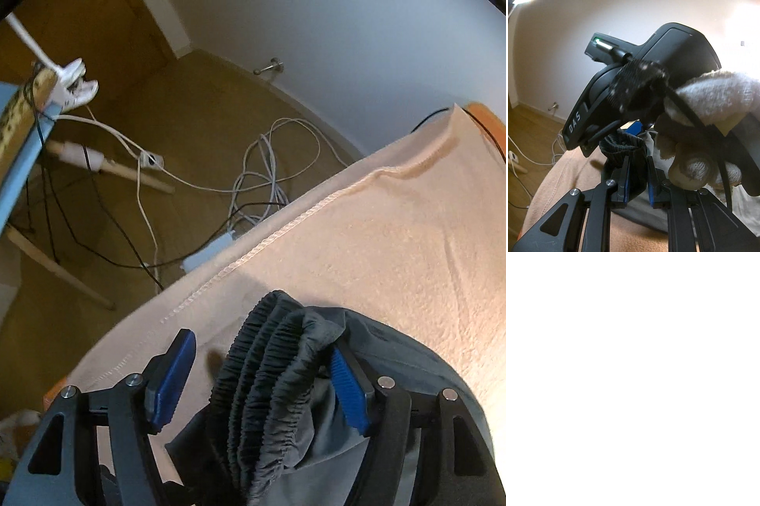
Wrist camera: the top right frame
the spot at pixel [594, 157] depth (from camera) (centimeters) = 18.4
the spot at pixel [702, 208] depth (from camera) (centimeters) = 4.7
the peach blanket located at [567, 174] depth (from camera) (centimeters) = 14.1
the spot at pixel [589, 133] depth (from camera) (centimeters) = 8.8
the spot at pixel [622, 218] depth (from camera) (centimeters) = 10.1
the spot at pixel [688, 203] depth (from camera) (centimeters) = 5.6
